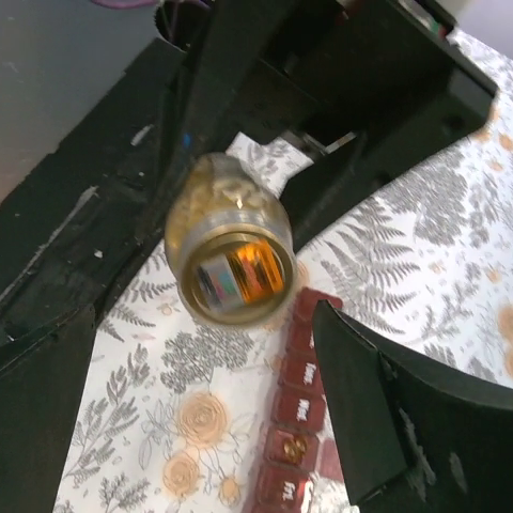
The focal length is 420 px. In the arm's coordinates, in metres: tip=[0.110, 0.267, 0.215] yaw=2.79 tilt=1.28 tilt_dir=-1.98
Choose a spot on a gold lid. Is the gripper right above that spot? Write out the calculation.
Gold lid: at (224, 239)
Where the gripper would land: (203, 315)
Error right in the image ≈ 0.000 m
Error up in the image ≈ 0.016 m
Image right, in the arm's axes = (cos(yaw), sin(yaw)) = (cos(2.79), sin(2.79)) = (-0.939, 0.344)
Image up, in the arm's axes = (-sin(yaw), cos(yaw)) = (-0.344, -0.939)
Move = error right · image right + error up · image up = 0.000 · (-0.939, 0.344) + 0.016 · (-0.344, -0.939) = (-0.006, -0.015) m
Goal = tip + move = (0.110, 0.267) + (-0.006, -0.015) = (0.104, 0.252) m
Length of the move = √((-0.006)² + (-0.015)²) = 0.016 m
Lined up (within 0.02 m)? 0.016 < 0.02, so yes
